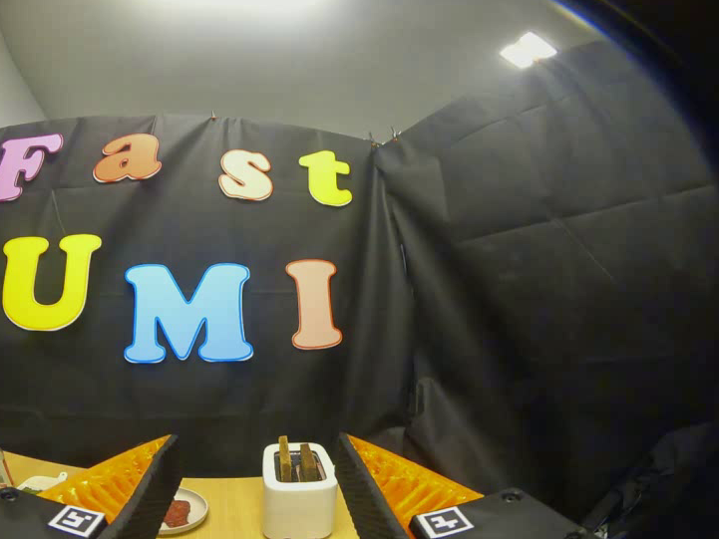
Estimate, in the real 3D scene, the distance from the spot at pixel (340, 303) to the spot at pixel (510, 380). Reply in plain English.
Just about 23.9 inches.

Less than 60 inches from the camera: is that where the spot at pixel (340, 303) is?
yes

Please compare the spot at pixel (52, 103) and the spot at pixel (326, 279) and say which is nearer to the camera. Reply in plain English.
The spot at pixel (326, 279) is in front.

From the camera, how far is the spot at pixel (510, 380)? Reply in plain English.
The camera is 29.0 inches from the spot at pixel (510, 380).

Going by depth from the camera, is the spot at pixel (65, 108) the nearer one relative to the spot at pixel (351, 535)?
no

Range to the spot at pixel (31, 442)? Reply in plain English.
I'd estimate 15.6 inches.

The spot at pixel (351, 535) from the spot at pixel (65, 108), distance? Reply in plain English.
My estimate is 146.7 inches.

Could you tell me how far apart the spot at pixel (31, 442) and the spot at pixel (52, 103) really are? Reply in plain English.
About 129.6 inches.

